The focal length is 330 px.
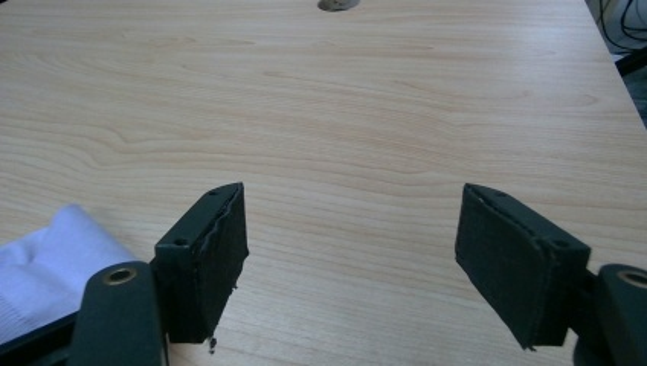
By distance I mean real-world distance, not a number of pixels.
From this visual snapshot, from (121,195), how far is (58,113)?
144 millimetres

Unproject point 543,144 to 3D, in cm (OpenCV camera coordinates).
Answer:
(13.6, -2.4, 20.1)

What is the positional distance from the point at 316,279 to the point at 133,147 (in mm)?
176

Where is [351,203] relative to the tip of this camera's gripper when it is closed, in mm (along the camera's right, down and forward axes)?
(8, 3, 76)

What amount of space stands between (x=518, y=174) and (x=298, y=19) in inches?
11.03

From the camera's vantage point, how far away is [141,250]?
183mm

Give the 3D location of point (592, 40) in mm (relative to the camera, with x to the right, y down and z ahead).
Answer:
(223, -118, 270)

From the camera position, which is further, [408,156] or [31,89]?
[31,89]

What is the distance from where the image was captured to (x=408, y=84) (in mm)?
257

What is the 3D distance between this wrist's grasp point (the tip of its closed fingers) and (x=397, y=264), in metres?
0.064

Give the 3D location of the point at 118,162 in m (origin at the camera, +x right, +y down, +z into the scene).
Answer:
(-0.145, -0.015, 0.235)

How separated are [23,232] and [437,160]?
0.842 feet

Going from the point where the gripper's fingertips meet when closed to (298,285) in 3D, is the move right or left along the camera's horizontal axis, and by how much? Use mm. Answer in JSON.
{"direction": "left", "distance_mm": 20}

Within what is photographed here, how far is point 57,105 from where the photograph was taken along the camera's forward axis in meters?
0.296

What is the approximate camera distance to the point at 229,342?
5.75 inches

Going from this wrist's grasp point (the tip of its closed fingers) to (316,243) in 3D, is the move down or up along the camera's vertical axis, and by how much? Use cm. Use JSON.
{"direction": "down", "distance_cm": 2.3}

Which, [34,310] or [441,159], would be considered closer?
[34,310]

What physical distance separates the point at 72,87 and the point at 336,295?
32.7cm

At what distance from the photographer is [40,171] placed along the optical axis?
0.238 m

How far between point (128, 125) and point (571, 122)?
0.319m

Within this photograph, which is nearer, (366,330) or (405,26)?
(366,330)

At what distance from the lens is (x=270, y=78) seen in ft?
0.934

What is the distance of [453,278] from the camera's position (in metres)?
0.153

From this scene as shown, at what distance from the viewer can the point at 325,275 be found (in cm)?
16.2

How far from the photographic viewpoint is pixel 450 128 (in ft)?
0.719

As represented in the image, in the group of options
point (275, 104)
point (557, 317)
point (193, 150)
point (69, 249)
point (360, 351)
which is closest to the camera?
point (557, 317)

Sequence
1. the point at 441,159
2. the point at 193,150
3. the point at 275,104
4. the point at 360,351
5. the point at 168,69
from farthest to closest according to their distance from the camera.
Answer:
the point at 168,69, the point at 275,104, the point at 193,150, the point at 441,159, the point at 360,351
